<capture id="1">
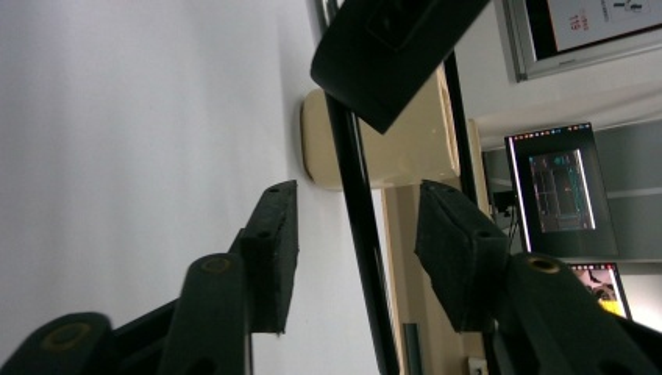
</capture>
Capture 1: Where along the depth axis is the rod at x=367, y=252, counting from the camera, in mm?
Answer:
Roughly 97 millimetres.
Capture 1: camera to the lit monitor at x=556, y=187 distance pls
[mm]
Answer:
About 1550 millimetres.
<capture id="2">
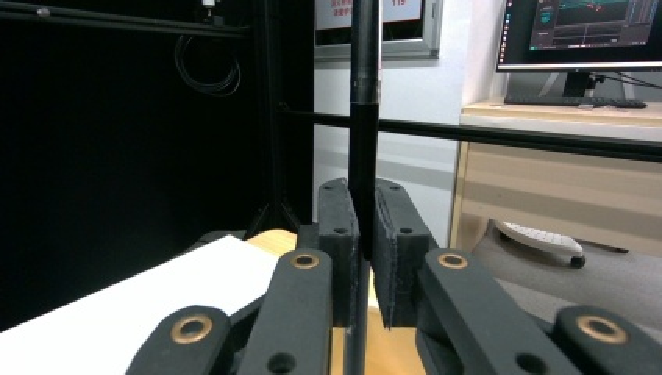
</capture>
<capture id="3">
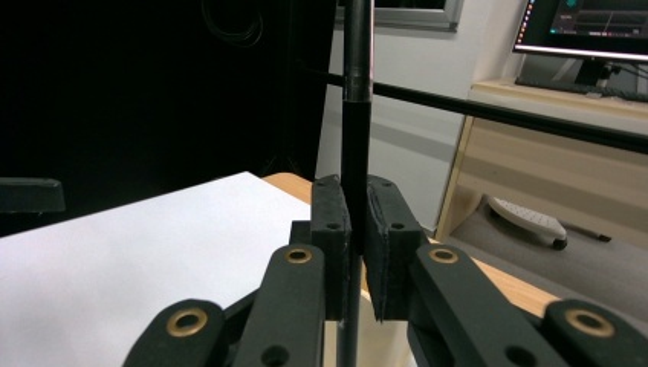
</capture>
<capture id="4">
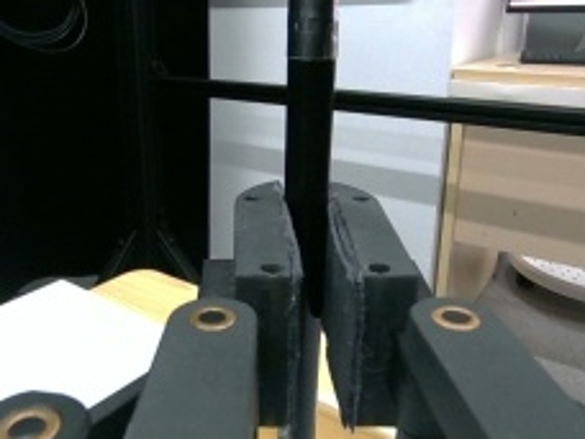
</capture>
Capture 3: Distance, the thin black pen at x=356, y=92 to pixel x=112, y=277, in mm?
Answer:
That's roughly 349 millimetres.
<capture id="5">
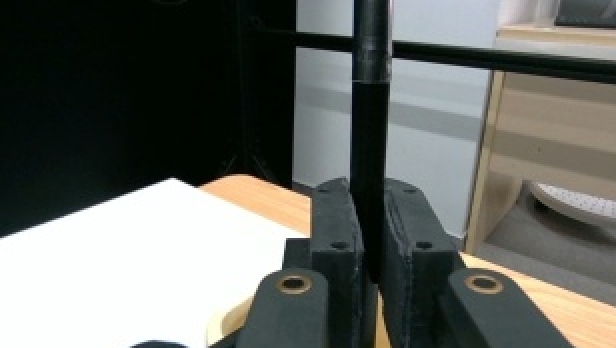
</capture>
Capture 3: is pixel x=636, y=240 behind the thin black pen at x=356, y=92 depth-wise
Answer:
yes
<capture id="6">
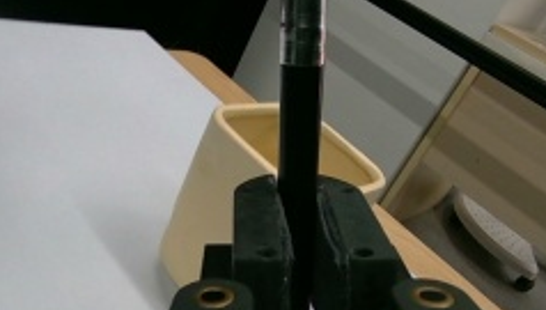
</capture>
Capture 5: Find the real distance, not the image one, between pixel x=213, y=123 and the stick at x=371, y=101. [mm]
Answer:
The distance is about 1489 millimetres.
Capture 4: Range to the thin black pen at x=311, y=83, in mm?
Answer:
Its depth is about 93 millimetres.
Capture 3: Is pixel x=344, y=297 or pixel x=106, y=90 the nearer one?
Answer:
Pixel x=344, y=297.
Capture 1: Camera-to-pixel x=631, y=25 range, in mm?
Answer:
Around 1138 millimetres.
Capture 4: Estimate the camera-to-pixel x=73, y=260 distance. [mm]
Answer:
Around 1502 millimetres.
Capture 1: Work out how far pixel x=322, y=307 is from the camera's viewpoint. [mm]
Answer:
The camera is 263 millimetres from pixel x=322, y=307.
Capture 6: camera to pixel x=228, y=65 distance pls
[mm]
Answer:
1601 millimetres from the camera.
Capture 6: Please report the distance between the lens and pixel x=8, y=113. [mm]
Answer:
Maybe 366 millimetres.
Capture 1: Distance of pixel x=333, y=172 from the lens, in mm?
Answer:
Pixel x=333, y=172 sits about 253 millimetres away.
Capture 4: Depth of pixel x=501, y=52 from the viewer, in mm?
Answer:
Close to 1595 millimetres.
